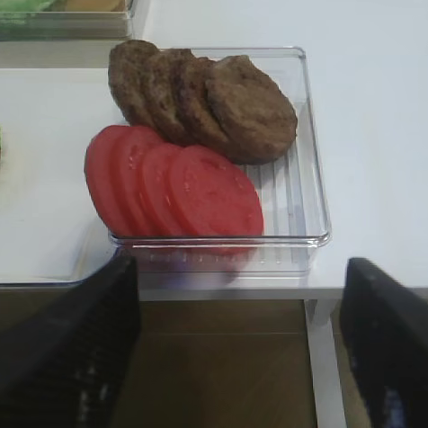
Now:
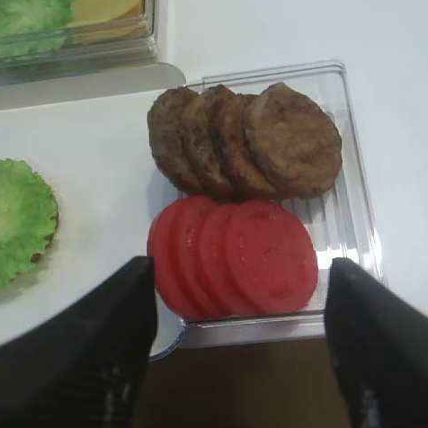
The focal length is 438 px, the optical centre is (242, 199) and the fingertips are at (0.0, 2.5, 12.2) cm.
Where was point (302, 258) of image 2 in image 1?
[248, 212]
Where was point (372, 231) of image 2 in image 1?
[323, 204]
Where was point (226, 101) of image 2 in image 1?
[190, 60]
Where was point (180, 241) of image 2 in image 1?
[123, 156]
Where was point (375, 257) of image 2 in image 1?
[324, 224]
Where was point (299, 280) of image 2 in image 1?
[243, 228]
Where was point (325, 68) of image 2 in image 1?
[288, 51]
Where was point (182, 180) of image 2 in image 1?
[136, 113]
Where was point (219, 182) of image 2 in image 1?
[173, 123]
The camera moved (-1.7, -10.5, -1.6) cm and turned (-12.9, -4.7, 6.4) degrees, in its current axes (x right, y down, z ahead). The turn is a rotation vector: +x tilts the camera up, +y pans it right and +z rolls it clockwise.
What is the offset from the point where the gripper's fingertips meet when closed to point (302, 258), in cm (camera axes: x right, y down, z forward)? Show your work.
In image 1: (248, 212)
Lens distortion: small
With the camera's turn undone = (248, 212) rotated by (12.9, 4.7, -6.4) degrees = (280, 109)
Parallax in y = 109 - 258 = -149 px
Pixels from centre = 109 - 199 = -90 px
Depth = (focal length * move down - pixels from centre * move ahead) / parallax = (438 * (-10.5) - (-90) * (-1.6)) / (-149) = (-4599 - 144) / (-149) = -4743 / (-149) = 31.8 cm
Right of the camera = (x - centre x) * depth / focal length = (302 - 242) * 31.8 / 438 = 4.4 cm
Down from the camera = (y - centre y) * depth / focal length = (258 - 199) * 31.8 / 438 = 4.3 cm
From the fingertips = (right, down, depth) - fingertips = (4.4, 4.3, 31.8) - (0.0, 2.5, 12.2) = (4.4, 1.8, 19.6) cm
If I closed now, would that point be between the fingertips? no
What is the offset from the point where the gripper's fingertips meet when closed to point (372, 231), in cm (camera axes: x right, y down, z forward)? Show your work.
In image 1: (323, 204)
Lens distortion: small
With the camera's turn undone = (323, 204) rotated by (12.9, 4.7, -6.4) degrees = (358, 92)
Parallax in y = 92 - 231 = -139 px
Pixels from centre = 92 - 199 = -107 px
Depth = (focal length * move down - pixels from centre * move ahead) / parallax = (438 * (-10.5) - (-107) * (-1.6)) / (-139) = (-4599 - 171.2) / (-139) = -4770.2 / (-139) = 34.3 cm
Right of the camera = (x - centre x) * depth / focal length = (372 - 242) * 34.3 / 438 = 10.2 cm
Down from the camera = (y - centre y) * depth / focal length = (231 - 199) * 34.3 / 438 = 2.5 cm
From the fingertips = (right, down, depth) - fingertips = (10.2, 2.5, 34.3) - (0.0, 2.5, 12.2) = (10.2, 0.0, 22.1) cm
If I closed now, would that point be between the fingertips? no
